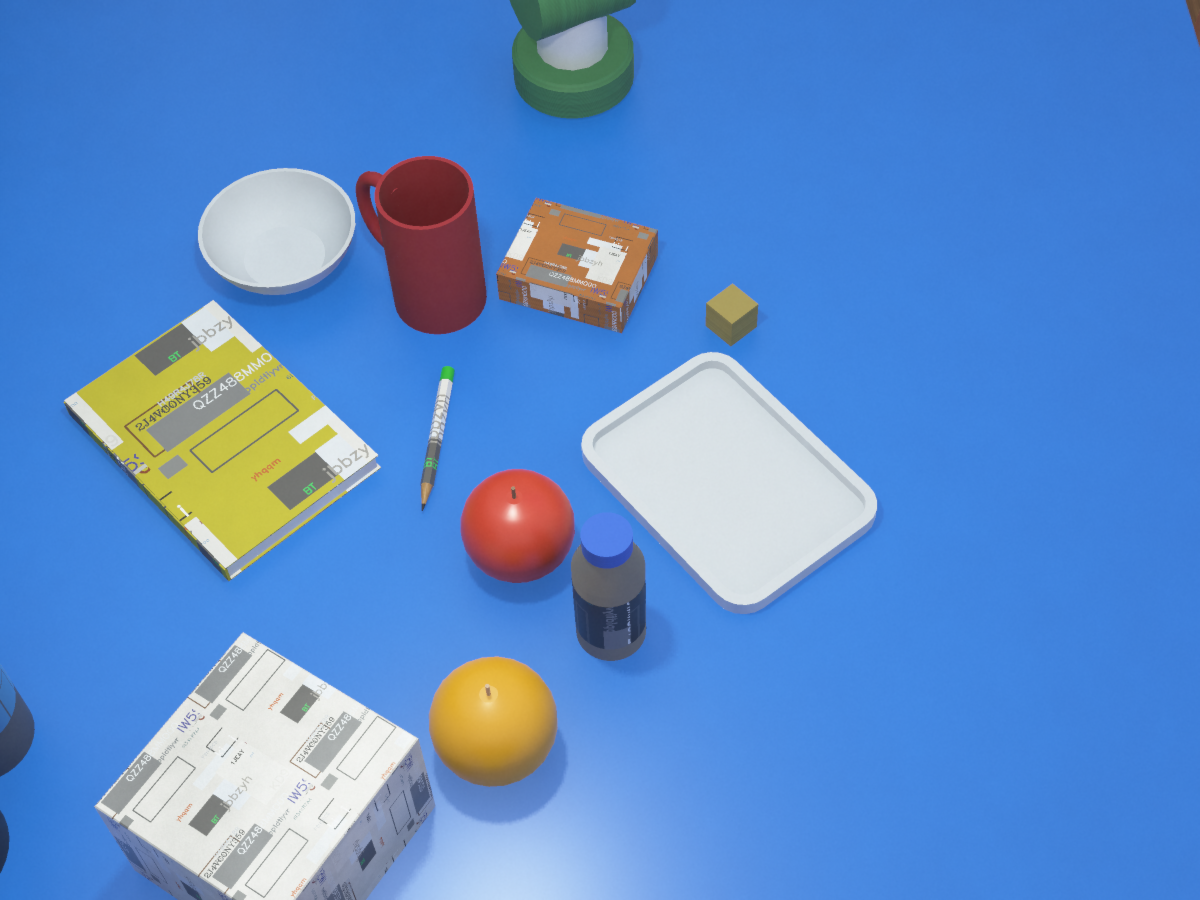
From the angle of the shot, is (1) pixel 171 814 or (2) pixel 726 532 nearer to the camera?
(1) pixel 171 814

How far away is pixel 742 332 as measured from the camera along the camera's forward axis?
1.257 metres

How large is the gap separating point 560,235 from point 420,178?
111 millimetres

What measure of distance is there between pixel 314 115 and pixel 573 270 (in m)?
0.274

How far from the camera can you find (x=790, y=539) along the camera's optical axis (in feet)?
3.826

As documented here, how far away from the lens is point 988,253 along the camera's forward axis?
4.264 ft

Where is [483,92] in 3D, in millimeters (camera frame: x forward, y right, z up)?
(1405, -90, 275)

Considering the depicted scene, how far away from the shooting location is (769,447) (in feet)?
3.959

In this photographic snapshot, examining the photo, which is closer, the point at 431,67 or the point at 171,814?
the point at 171,814

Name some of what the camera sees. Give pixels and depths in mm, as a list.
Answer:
- box (578, 265): 1266 mm
- bowl (277, 230): 1326 mm

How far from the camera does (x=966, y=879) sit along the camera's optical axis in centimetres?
103.8

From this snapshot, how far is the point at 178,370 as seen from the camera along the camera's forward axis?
1.241 metres

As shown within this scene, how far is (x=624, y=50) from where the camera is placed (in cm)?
137.7

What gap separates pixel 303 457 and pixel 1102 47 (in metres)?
0.698

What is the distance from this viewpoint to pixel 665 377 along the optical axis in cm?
123.1

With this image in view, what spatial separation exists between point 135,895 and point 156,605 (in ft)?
0.628

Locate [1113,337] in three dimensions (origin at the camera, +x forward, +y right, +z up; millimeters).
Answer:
(1254, 353, 77)

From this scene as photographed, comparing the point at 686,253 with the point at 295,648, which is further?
the point at 686,253
